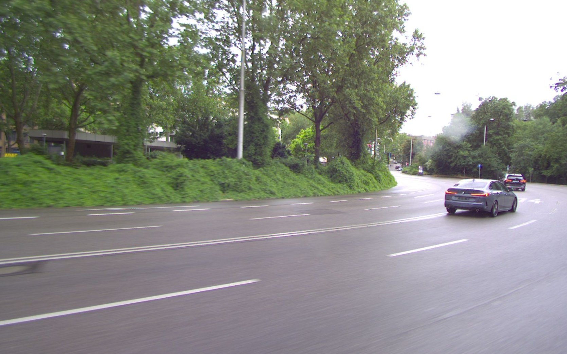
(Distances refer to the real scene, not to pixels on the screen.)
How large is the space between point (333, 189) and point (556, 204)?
13.7 metres

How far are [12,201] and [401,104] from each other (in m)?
34.3

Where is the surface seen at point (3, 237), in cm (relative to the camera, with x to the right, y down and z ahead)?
(-621, 130, 770)

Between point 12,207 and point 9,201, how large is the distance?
0.27 m

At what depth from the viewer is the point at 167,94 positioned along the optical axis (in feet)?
169

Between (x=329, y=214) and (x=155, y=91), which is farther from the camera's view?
(x=155, y=91)

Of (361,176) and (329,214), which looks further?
(361,176)

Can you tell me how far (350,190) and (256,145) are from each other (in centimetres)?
871

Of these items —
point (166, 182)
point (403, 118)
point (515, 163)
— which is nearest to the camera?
point (166, 182)

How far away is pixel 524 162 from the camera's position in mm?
61393

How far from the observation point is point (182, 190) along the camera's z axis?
59.6 feet

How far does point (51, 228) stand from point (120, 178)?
854 cm

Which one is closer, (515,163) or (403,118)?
(403,118)

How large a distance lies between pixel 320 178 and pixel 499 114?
71898mm

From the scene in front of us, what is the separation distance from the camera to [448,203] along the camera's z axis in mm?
12358

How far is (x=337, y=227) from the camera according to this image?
372 inches

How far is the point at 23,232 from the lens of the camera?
27.3ft

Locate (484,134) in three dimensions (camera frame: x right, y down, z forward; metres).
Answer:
(47.06, -9.58, 76.38)

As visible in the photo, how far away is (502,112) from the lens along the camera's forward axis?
2944 inches

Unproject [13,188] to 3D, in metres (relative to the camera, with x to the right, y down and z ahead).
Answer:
(-11.65, 0.45, 14.94)

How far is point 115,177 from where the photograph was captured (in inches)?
674

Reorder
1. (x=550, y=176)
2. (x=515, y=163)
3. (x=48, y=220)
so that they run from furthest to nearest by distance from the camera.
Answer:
(x=515, y=163)
(x=550, y=176)
(x=48, y=220)

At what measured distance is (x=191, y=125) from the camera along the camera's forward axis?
38.4 meters
